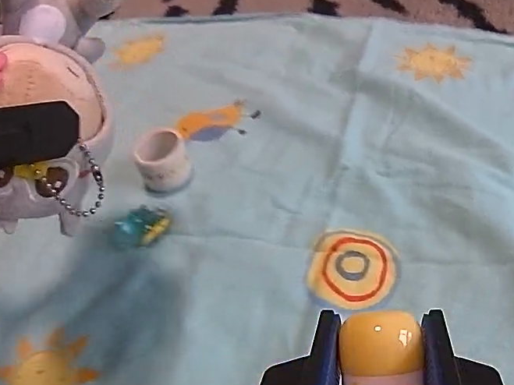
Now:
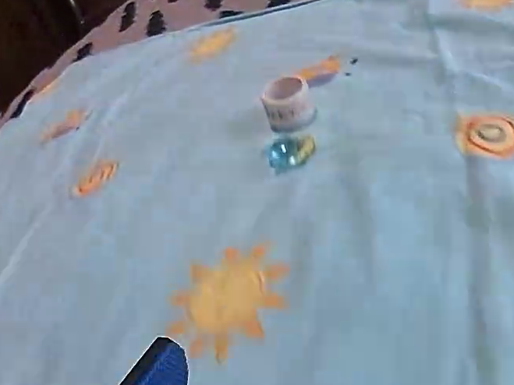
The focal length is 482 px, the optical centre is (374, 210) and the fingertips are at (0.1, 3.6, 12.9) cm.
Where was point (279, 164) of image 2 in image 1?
[130, 238]
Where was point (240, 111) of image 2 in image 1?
[125, 152]
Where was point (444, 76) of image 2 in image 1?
[336, 166]
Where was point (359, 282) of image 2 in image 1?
out of view
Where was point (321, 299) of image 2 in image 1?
out of view
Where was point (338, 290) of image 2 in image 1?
out of view
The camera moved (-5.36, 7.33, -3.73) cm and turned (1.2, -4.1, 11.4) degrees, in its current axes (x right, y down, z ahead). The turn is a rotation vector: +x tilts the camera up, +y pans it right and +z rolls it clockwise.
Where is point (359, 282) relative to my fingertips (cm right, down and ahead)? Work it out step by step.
Match in image 1: out of view, so can't triangulate
Estimated depth ≈ 20.8 cm
Right of the camera = (x - centre x) × depth / focal length = (359 - 374) × 20.8 / 482 = -0.6 cm
Down from the camera = (y - centre y) × depth / focal length = (282 - 210) × 20.8 / 482 = 3.1 cm
From the fingertips = (right, down, depth) - fingertips = (-0.6, 3.1, 20.8) - (0.1, 3.6, 12.9) = (-0.7, -0.5, 7.9) cm
Between the fingers? no
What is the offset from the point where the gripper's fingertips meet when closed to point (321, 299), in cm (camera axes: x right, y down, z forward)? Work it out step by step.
Match in image 1: out of view, so can't triangulate
Estimated depth ≈ 20.6 cm
Right of the camera = (x - centre x) × depth / focal length = (321 - 374) × 20.6 / 482 = -2.3 cm
Down from the camera = (y - centre y) × depth / focal length = (299 - 210) × 20.6 / 482 = 3.8 cm
From the fingertips = (right, down, depth) - fingertips = (-2.3, 3.8, 20.6) - (0.1, 3.6, 12.9) = (-2.4, 0.2, 7.7) cm
Between the fingers? no
